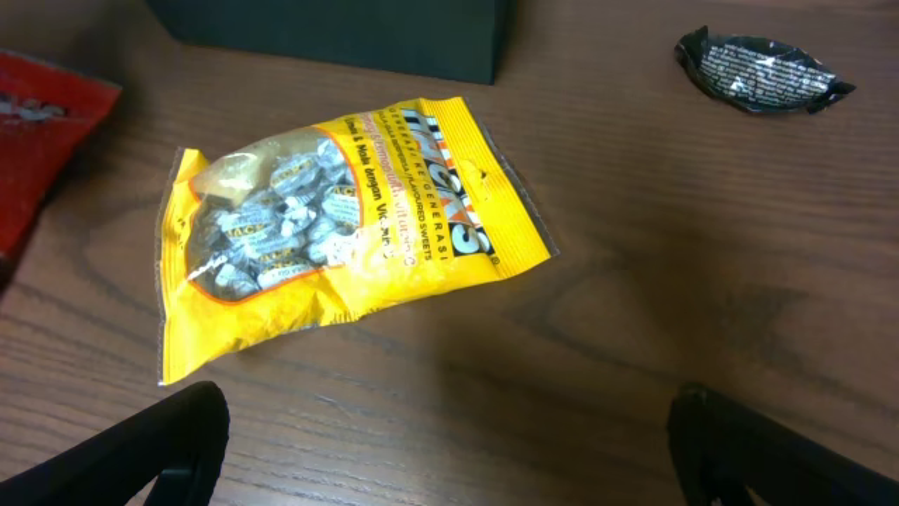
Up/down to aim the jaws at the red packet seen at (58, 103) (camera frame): Up
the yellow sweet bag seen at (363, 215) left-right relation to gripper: Left
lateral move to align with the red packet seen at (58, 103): Left: 0.21 m
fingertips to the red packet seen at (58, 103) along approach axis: 0.18 m
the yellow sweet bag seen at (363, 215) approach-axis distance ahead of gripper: 0.11 m
